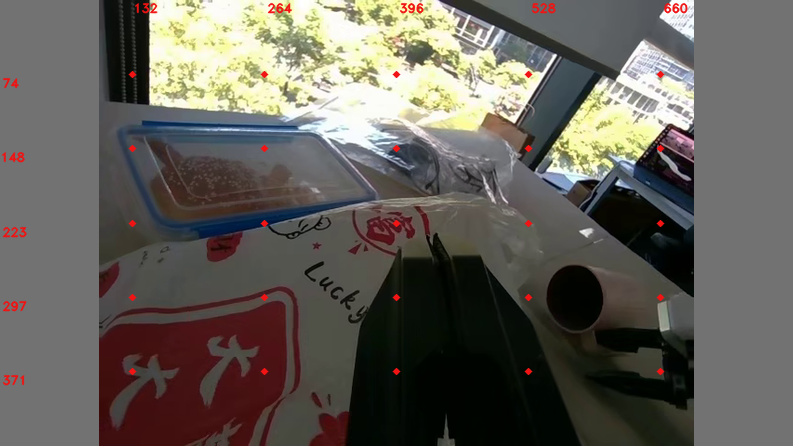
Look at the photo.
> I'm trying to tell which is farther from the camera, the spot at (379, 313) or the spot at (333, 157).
the spot at (333, 157)
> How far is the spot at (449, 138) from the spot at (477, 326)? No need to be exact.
roughly 67 cm
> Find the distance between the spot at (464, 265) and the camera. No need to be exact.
roughly 8 cm
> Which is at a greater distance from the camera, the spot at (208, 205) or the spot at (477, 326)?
the spot at (208, 205)
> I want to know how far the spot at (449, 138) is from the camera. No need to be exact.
roughly 70 cm
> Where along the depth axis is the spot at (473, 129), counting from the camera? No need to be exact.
roughly 80 cm
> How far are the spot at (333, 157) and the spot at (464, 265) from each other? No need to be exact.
roughly 37 cm
